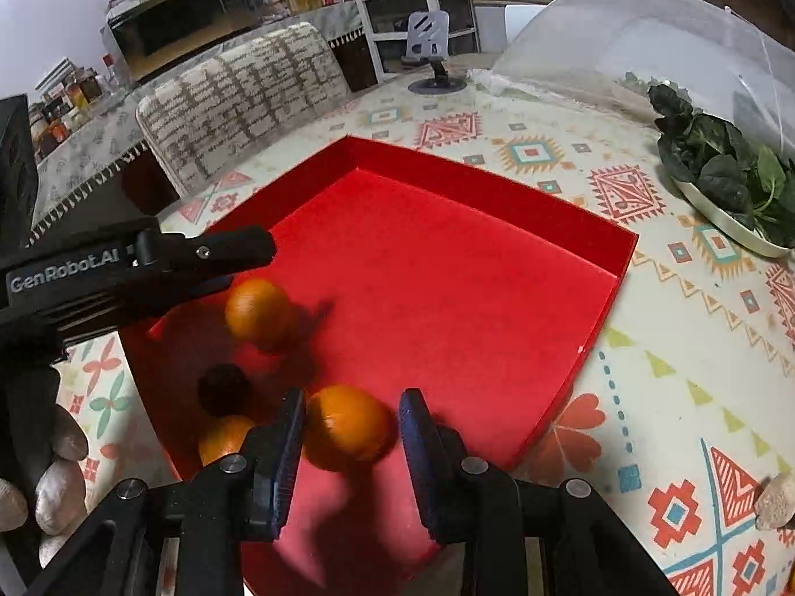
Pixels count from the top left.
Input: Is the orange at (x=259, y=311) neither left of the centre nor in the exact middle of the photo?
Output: no
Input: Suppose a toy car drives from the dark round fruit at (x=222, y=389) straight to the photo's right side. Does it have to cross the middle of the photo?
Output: yes
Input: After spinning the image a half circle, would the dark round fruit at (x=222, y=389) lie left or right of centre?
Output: right
